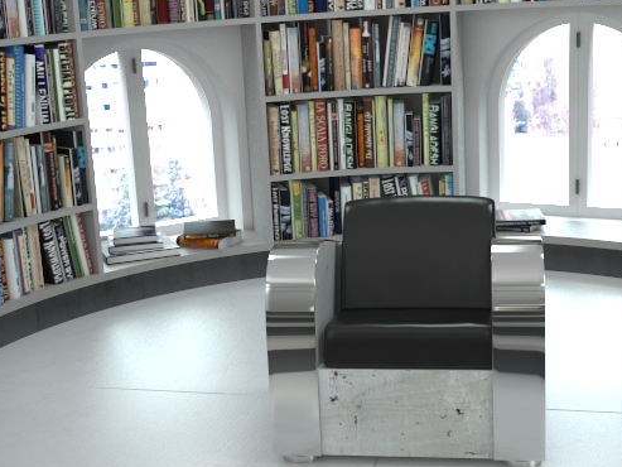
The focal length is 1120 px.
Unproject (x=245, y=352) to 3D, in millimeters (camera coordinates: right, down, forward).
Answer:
(-266, 482, 4510)

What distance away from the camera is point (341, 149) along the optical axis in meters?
5.60

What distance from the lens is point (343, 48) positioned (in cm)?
550

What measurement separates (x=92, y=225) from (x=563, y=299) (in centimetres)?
215

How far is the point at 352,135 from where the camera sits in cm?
556

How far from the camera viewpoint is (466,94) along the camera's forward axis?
578 centimetres

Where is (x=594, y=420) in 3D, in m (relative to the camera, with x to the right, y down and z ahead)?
(0.93, 0.61, 3.69)

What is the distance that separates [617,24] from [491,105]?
754 millimetres

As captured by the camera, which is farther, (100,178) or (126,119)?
(100,178)

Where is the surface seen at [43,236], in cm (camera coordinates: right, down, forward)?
(-119, 1, 493)

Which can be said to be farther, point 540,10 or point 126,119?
point 126,119

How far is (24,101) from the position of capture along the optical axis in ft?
15.7

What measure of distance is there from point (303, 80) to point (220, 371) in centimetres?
177

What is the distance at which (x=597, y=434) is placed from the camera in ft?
11.8

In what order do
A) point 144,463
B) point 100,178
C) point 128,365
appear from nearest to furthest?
point 144,463, point 128,365, point 100,178

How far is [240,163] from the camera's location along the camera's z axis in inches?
229

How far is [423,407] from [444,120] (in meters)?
2.43

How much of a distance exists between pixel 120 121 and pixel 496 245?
68.3 ft

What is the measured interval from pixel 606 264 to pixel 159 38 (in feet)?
7.93

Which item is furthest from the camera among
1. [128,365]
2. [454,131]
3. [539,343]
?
[454,131]

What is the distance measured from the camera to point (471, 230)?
374 centimetres

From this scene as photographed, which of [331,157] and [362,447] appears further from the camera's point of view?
[331,157]

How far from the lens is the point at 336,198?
5652 millimetres
